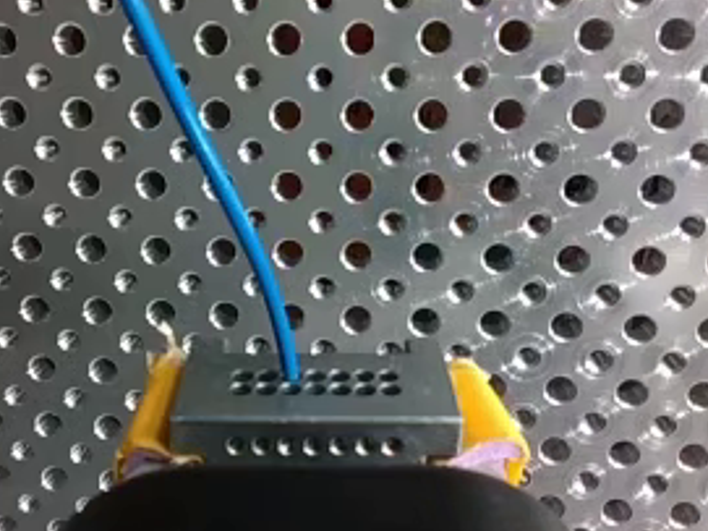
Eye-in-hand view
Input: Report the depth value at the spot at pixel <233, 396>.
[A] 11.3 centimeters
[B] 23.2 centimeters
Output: [A] 11.3 centimeters
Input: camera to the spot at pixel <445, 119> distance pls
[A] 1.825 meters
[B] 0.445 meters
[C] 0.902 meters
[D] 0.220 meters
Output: [D] 0.220 meters
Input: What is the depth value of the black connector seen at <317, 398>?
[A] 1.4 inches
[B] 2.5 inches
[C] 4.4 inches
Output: [C] 4.4 inches
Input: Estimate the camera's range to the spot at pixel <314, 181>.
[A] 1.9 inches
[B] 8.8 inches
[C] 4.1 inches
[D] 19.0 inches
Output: [B] 8.8 inches
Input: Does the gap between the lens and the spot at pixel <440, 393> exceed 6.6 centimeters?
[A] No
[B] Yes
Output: [B] Yes
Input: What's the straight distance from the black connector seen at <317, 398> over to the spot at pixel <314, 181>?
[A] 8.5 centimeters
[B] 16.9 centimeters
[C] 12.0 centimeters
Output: [C] 12.0 centimeters
